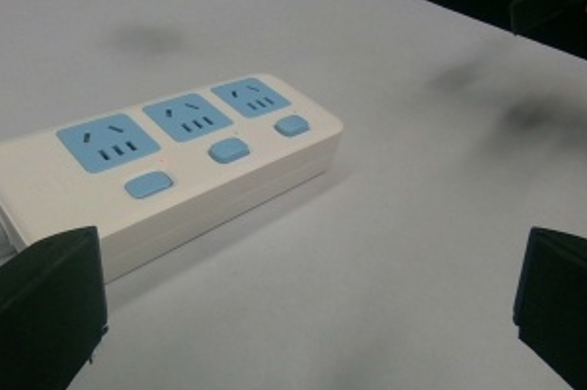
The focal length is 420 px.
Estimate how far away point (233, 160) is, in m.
0.193
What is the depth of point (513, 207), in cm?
25.4
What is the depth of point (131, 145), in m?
0.189
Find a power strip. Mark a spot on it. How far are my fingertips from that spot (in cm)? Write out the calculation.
Where the fingertips would meet: at (307, 240), depth ≈ 11.4 cm
Power strip: at (160, 168), depth ≈ 18.1 cm
Forward = object depth - fingertip depth = 18.1 - 11.4 = 6.7 cm
Right of the fingertips ≈ -5.7 cm
Down from the fingertips ≈ -2.6 cm
Straight-line distance = √(forward² + right² + down²) = √(6.7² + (-5.7)² + (-2.6)²) = 9.2 cm
